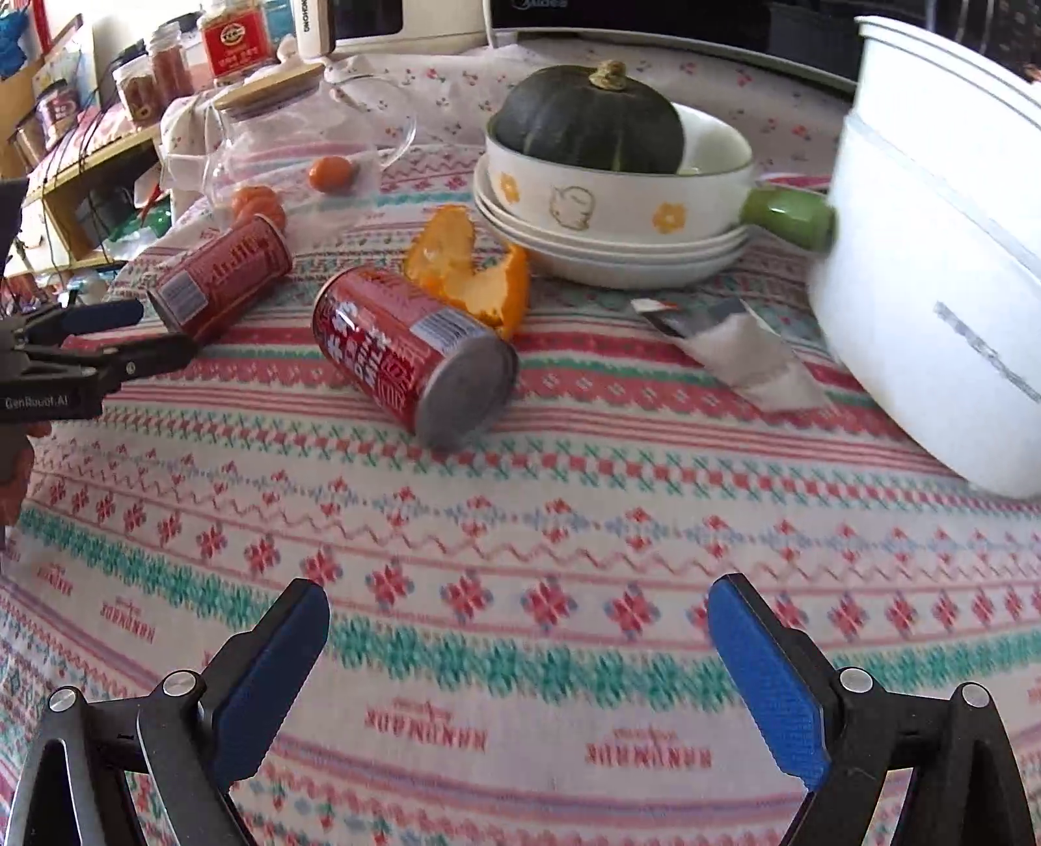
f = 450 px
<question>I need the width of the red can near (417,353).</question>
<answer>0.047 m</answer>
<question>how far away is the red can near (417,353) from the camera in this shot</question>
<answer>0.161 m</answer>
